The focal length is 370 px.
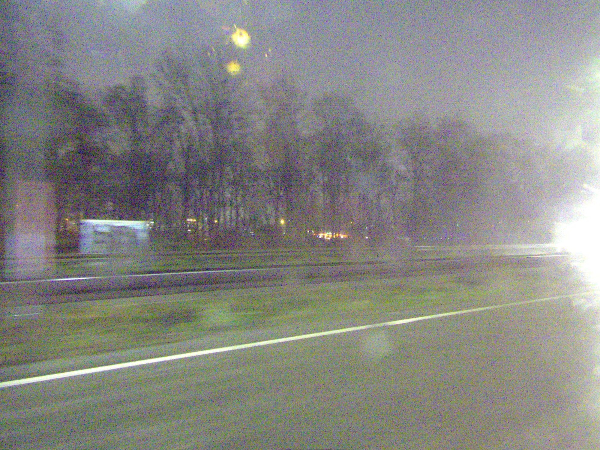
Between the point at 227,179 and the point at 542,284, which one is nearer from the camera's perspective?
the point at 542,284

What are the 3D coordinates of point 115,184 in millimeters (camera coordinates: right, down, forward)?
(-13972, -2958, 28948)

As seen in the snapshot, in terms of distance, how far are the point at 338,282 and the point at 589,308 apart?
4.76 metres

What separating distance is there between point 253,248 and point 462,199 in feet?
67.5

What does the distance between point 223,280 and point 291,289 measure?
125cm

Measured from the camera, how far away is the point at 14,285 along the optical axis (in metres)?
4.81

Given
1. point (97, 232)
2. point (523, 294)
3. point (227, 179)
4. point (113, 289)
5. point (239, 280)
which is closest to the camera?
point (113, 289)

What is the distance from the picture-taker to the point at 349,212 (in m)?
43.4

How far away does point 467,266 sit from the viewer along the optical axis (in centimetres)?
871

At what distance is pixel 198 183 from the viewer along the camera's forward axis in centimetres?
2985

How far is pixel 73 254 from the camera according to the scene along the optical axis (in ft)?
46.6

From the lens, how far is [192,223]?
19.9 meters

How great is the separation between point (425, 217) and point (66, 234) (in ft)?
83.5

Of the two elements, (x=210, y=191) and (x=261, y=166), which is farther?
(x=210, y=191)

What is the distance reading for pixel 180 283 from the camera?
5.72m

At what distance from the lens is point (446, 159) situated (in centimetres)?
3123

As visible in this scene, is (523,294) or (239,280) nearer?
(239,280)

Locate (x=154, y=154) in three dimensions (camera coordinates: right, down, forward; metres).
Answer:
(-11.63, -5.41, 30.41)

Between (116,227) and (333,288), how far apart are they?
1127 centimetres

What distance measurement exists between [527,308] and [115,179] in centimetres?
2898

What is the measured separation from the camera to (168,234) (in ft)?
60.4

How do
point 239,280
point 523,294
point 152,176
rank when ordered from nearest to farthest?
point 239,280
point 523,294
point 152,176

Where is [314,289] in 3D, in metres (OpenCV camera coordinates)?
(0.28, 1.23, 7.29)
